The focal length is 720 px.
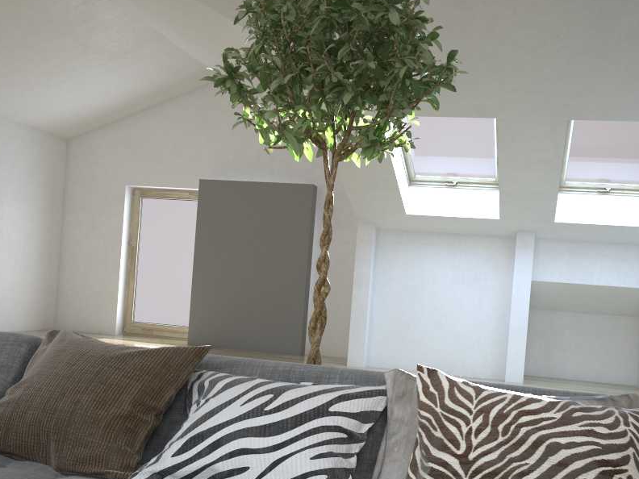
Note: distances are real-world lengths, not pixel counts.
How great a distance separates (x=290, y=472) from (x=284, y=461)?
3 centimetres

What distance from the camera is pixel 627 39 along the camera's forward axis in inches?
202

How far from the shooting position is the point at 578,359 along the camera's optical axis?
860 cm

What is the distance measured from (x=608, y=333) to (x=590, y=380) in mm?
623

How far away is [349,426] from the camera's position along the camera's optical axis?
1656 millimetres

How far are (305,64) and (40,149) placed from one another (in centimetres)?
892

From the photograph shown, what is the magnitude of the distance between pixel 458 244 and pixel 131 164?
4.98 m

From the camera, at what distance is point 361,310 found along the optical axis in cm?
841

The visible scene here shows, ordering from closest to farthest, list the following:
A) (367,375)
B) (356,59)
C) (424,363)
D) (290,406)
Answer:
(290,406) < (367,375) < (356,59) < (424,363)

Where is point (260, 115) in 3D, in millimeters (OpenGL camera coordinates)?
(-184, 386, -2320)

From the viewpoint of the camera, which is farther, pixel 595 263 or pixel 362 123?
pixel 595 263

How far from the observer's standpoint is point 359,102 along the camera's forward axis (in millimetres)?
2291

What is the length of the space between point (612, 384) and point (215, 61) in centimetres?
616

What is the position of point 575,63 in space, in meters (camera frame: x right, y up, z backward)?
(1.94, 1.33, -5.44)

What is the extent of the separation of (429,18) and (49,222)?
901 cm

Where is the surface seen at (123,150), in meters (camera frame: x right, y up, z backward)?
(-2.78, 1.26, -10.65)

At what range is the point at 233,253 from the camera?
969 cm

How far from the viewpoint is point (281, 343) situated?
9387mm

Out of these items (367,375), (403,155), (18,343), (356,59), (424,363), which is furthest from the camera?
(424,363)

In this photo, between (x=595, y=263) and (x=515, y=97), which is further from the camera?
(x=595, y=263)

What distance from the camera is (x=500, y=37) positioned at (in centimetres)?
536

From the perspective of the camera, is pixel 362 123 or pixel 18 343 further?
pixel 362 123

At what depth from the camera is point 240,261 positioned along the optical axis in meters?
9.65
